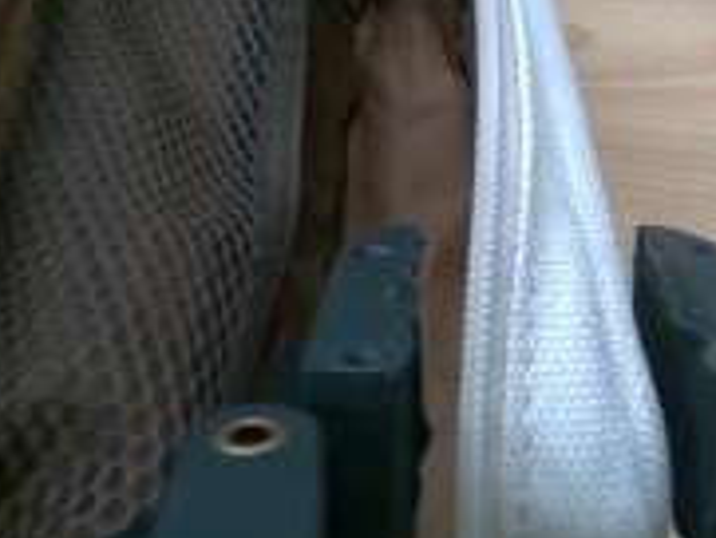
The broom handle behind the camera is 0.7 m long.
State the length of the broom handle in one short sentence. The broom handle is 0.7 m long.
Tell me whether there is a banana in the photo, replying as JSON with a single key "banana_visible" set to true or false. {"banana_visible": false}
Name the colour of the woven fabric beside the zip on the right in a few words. white
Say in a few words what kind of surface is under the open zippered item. a wooden surface
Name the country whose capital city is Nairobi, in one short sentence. Nairobi is the capital of Kenya.
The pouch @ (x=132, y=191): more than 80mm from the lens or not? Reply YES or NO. YES
